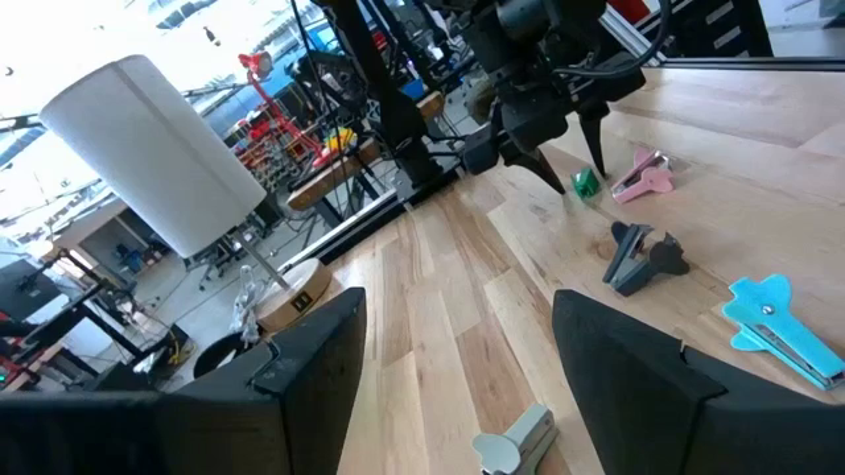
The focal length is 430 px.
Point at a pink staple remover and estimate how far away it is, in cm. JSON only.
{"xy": [647, 178], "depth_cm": 38.0}
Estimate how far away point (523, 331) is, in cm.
34.9
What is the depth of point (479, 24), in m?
0.386
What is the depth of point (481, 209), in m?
0.585
